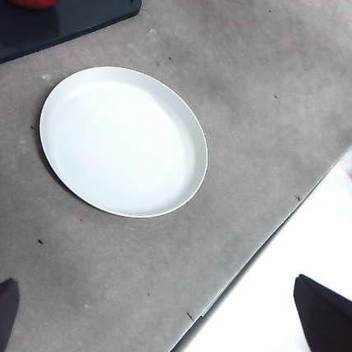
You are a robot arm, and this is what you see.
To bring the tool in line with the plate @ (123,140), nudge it left.
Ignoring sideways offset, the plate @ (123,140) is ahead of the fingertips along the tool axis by 12in.
